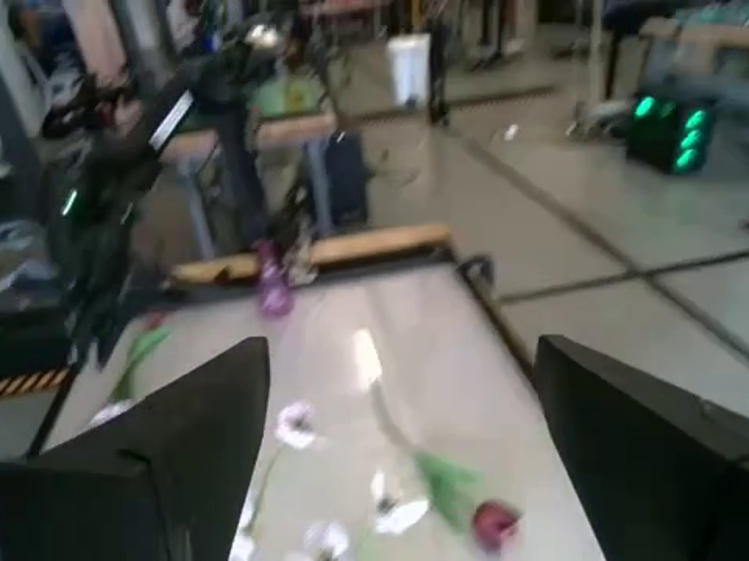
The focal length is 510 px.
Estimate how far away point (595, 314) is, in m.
2.15
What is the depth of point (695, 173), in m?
3.22
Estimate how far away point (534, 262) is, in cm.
256.1
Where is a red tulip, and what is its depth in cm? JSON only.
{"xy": [495, 516], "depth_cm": 53.9}
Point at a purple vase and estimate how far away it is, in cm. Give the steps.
Position in the image: (276, 298)
Edge pixels: (272, 242), (278, 317)
Apparent size = √((278 - 272)² + (317 - 242)²) = 75 px
Physical size ≈ 14.2 cm
Distance from the camera = focal length · physical size / apparent size = 510 · 14.2 / 75 = 96.6 cm
